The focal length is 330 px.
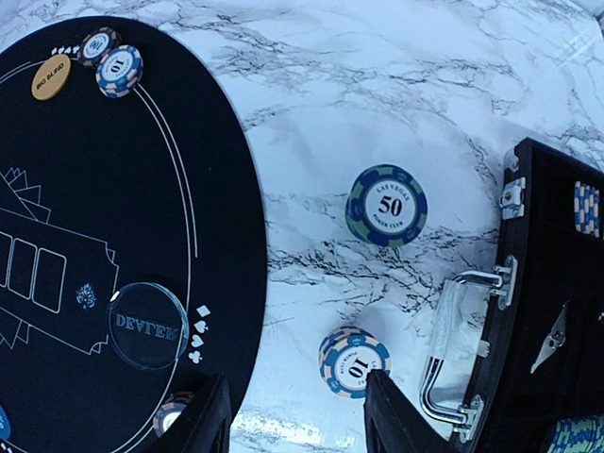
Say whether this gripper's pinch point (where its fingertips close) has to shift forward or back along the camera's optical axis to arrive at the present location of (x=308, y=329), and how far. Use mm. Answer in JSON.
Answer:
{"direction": "forward", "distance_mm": 107}

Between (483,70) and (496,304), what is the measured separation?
0.189 metres

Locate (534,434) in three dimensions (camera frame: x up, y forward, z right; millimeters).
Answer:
(-158, 161, 180)

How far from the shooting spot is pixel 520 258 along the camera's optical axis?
173mm

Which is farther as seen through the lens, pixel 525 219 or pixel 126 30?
pixel 126 30

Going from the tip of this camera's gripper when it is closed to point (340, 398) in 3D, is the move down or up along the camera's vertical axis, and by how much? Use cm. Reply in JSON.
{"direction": "down", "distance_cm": 6.5}

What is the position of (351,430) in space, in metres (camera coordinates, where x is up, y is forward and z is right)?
(-0.143, 0.192, 0.040)

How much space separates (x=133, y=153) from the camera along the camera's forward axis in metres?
0.213

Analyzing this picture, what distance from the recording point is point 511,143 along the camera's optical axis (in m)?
0.214

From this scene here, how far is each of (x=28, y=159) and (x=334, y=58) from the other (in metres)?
0.271

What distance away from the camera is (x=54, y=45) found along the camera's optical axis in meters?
0.230

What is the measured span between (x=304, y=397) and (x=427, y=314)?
99 millimetres

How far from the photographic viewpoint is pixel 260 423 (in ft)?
0.633

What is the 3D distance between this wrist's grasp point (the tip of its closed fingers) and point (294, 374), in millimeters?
113

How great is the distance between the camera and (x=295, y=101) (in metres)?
0.219

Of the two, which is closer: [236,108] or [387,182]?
[387,182]

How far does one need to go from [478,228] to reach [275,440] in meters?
0.206

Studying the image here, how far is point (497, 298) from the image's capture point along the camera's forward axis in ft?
0.619

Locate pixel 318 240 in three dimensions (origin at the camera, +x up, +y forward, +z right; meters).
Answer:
(-0.010, 0.207, 0.016)

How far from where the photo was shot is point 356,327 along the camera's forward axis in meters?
0.201

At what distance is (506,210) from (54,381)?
0.370m

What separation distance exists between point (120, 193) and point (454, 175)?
23.9 cm

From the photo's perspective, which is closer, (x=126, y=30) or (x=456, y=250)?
(x=456, y=250)

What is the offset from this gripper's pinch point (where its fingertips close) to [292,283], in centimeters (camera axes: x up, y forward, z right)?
(1.4, 11.1, -0.2)

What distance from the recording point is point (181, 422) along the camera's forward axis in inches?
2.56
